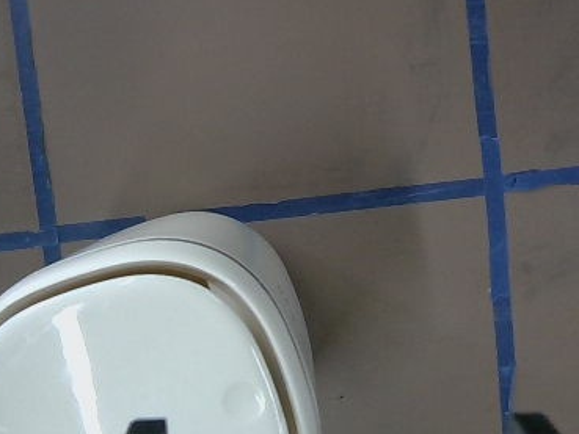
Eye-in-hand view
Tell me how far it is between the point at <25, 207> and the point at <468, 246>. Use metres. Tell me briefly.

Estimated: 0.244 m.

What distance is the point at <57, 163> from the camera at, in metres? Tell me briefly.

0.396 m or so.

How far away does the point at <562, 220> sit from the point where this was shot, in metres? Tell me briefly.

Estimated at 0.393 m.

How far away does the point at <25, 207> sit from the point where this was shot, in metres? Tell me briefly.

Maybe 0.399 m.

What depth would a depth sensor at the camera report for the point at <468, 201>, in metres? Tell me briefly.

I'd estimate 0.393 m.

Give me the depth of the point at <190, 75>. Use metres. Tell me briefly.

Maybe 0.386 m.

